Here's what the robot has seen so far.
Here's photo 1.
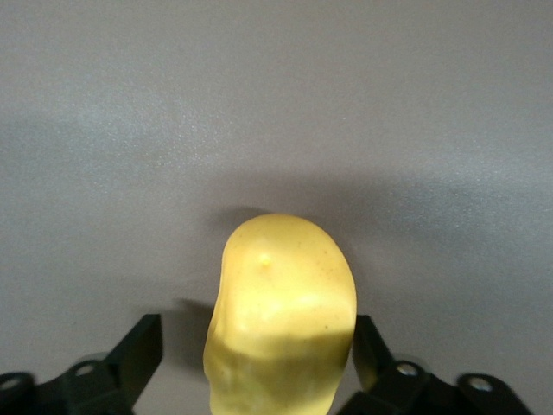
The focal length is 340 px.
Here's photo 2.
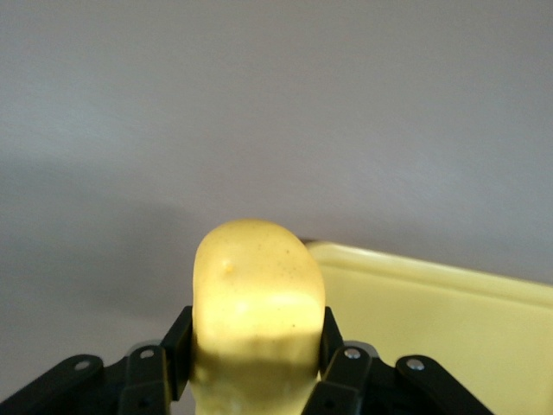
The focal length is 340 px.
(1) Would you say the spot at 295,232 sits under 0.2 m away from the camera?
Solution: No
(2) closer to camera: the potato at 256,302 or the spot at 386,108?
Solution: The potato at 256,302
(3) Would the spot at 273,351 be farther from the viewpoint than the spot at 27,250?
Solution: No
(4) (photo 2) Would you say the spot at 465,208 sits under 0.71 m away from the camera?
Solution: Yes
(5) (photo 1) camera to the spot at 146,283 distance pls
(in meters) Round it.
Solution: 0.16 m
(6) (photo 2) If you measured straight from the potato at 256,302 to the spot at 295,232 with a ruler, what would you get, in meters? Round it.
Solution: 0.18 m
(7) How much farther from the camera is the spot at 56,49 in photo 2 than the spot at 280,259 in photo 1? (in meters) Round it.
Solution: 0.14 m
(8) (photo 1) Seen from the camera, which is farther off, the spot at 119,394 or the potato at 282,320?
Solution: The potato at 282,320
